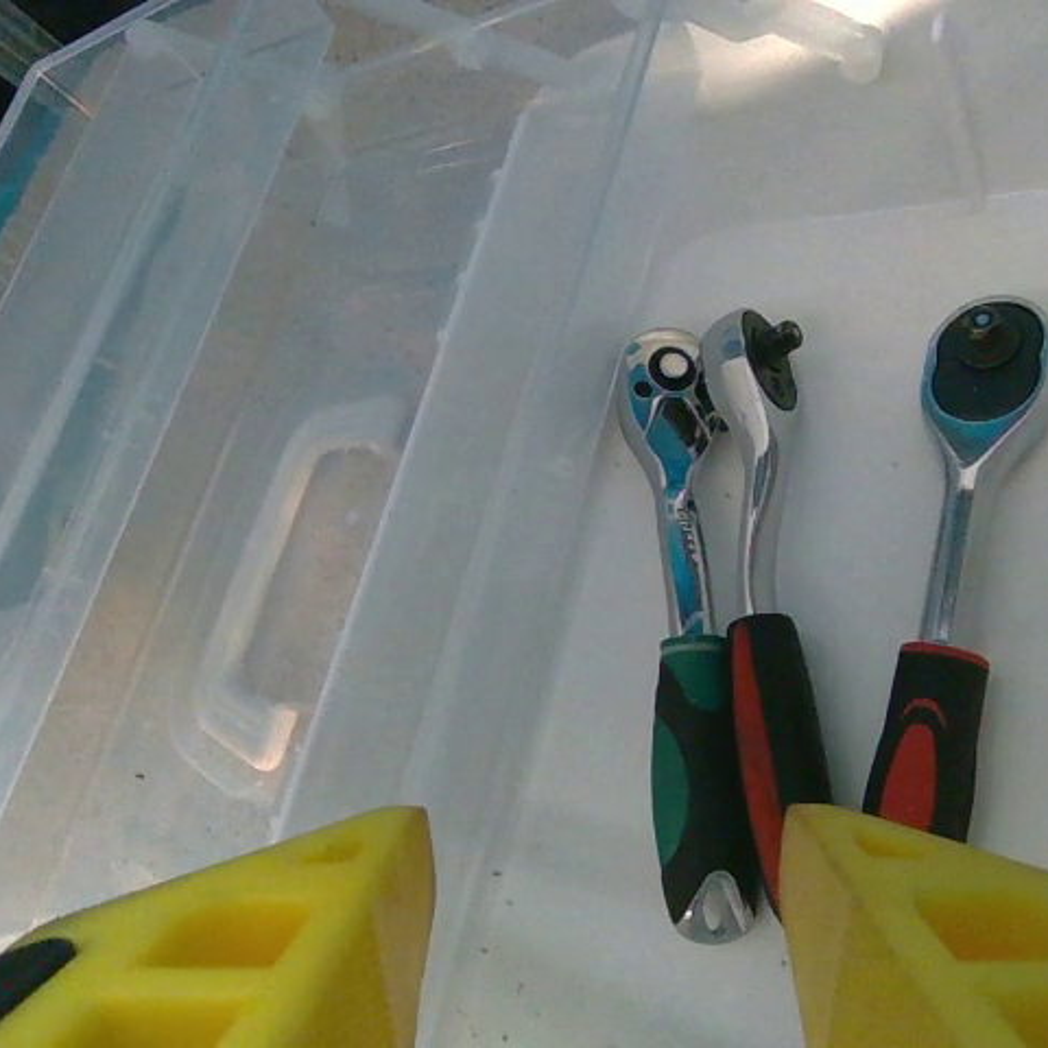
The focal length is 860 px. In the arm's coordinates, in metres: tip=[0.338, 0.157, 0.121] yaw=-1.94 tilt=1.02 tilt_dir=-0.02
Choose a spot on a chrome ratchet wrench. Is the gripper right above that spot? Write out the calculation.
Chrome ratchet wrench: pixel (669, 420)
Where the gripper would land: (859, 902)
Gap right in the picture ≈ -0.028 m
Gap up in the picture ≈ 0.118 m
Picture right, in the arm's axes = (cos(yaw), sin(yaw)) = (cos(-1.94), sin(-1.94)) = (-0.361, -0.933)
Picture up, in the arm's axes = (-sin(yaw), cos(yaw)) = (0.933, -0.361)
Move = gap right × picture right + gap up × picture up = -0.028 × (-0.361, -0.933) + 0.118 × (0.933, -0.361) = (0.120, -0.016) m
New position = tip + move = (0.338, 0.157) + (0.120, -0.016) = (0.458, 0.141) m
Length of the move = √(0.120² + (-0.016)²) = 0.121 m
Lined up (within 0.02 m)? 0.121 ≥ 0.02, so no
